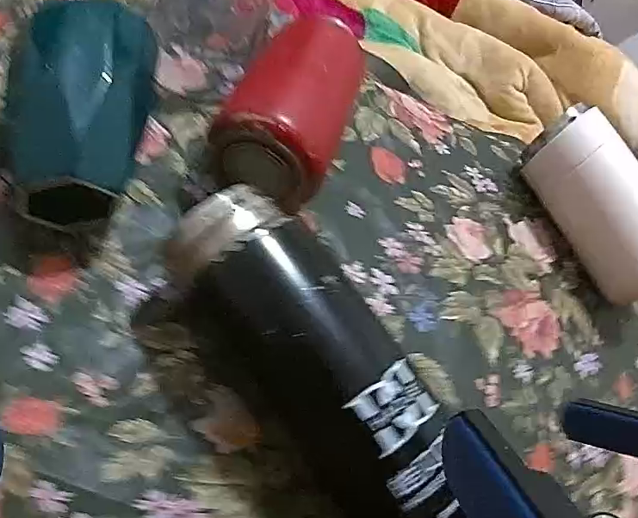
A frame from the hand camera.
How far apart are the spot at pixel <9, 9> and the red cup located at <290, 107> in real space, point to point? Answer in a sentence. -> Going straight from the spot at pixel <9, 9> to the red cup located at <290, 107> covers 214 mm.
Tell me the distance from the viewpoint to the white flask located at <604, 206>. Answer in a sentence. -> The white flask located at <604, 206> is at a depth of 330 mm.
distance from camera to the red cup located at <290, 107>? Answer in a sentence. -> In this image, the depth of the red cup located at <290, 107> is roughly 228 mm.
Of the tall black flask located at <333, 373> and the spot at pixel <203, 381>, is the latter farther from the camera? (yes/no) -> yes
